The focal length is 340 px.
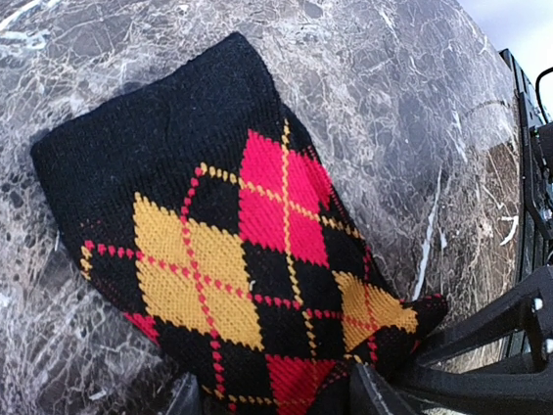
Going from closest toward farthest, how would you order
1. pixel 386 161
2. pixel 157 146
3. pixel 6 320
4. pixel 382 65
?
1. pixel 6 320
2. pixel 157 146
3. pixel 386 161
4. pixel 382 65

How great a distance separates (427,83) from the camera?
21.3 centimetres

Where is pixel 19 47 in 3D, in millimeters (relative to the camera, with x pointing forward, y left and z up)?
(90, 96, 60)

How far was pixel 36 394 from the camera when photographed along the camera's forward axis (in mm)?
72

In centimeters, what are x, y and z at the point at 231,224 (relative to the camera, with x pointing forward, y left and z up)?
(11.1, 1.5, -0.6)

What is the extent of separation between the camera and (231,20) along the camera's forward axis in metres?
0.14

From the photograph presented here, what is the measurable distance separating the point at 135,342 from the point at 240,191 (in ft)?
0.20

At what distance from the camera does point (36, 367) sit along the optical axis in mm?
74

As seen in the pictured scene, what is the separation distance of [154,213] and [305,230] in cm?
5.4

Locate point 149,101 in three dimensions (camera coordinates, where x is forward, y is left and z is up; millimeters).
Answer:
(108, 44, 37)

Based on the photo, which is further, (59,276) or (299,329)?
(299,329)

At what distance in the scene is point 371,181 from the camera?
15.7 centimetres

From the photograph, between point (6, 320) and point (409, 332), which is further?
point (409, 332)

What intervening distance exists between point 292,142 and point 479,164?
0.578 feet

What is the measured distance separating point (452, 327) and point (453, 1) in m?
0.40

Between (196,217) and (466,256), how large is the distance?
167mm

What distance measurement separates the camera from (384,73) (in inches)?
7.41

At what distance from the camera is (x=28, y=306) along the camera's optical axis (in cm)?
7.8

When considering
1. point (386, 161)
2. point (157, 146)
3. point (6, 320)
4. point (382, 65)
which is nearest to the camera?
point (6, 320)

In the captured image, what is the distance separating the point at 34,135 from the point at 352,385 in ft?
0.41

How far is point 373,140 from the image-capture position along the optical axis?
0.17 metres

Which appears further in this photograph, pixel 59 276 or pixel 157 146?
pixel 157 146

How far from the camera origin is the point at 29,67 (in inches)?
3.61
